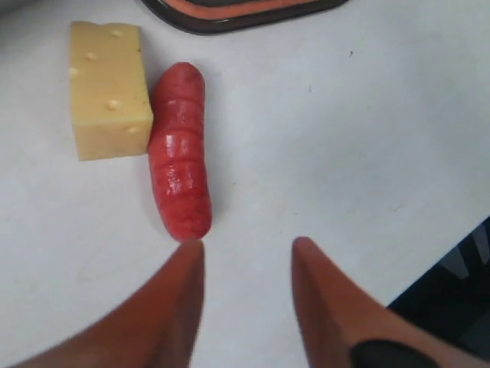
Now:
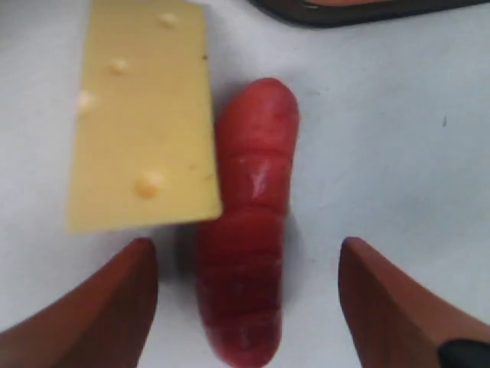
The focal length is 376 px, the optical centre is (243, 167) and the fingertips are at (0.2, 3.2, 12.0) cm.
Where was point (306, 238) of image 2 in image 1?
[227, 168]
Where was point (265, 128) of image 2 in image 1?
[180, 86]
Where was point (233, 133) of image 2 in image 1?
[161, 91]
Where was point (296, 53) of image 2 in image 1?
[200, 51]
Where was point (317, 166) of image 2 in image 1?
[227, 121]
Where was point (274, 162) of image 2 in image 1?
[188, 105]
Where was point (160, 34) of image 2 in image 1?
[111, 38]
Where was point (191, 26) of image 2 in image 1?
[129, 35]
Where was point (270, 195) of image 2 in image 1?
[188, 123]
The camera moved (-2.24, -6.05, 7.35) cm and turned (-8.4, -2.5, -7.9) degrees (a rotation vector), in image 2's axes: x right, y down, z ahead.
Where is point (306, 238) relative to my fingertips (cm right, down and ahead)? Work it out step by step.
In image 1: (227, 168)
Lens distortion: small
Corrected for the turn = (227, 168) rotated by (8.4, 2.5, 7.9) degrees = (247, 112)
Parallax in y = 112 − 238 = -126 px
Pixels from centre = 112 − 167 = -55 px
Depth = (focal length × move down − pixels from centre × move ahead) ÷ parallax = (376 × (-6.05) − (-55) × 7.35) ÷ (-126) = (-2274.8 − (-404.25)) ÷ (-126) = -1870.55 ÷ (-126) = 14.8 cm
Right of the camera = (x − centre x) × depth ÷ focal length = (306 − 243) × 14.8 ÷ 376 = 2.5 cm
Down from the camera = (y − centre y) × depth ÷ focal length = (238 − 167) × 14.8 ÷ 376 = 2.8 cm
From the fingertips = (right, down, depth) − fingertips = (2.5, 2.8, 14.8) − (0.2, 3.2, 12.0) = (2.3, -0.4, 2.8) cm
Would closing now pinch that exact spot? no
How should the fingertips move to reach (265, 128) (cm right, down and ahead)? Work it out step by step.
In image 1: (180, 86)
Lens distortion: small
Corrected for the turn = (180, 86) rotated by (8.4, 2.5, 7.9) degrees = (210, 20)
Parallax in y = 20 − 128 = -108 px
Pixels from centre = 20 − 167 = -147 px
Depth = (focal length × move down − pixels from centre × move ahead) ÷ parallax = (376 × (-6.05) − (-147) × 7.35) ÷ (-108) = (-2274.8 − (-1080.45)) ÷ (-108) = -1194.35 ÷ (-108) = 11.1 cm
Right of the camera = (x − centre x) × depth ÷ focal length = (265 − 243) × 11.1 ÷ 376 = 0.6 cm
Down from the camera = (y − centre y) × depth ÷ focal length = (128 − 167) × 11.1 ÷ 376 = -1.2 cm
From the fingertips = (right, down, depth) − fingertips = (0.6, -1.2, 11.1) − (0.2, 3.2, 12.0) = (0.4, -4.4, -0.9) cm
Would closing now pinch that exact spot? no
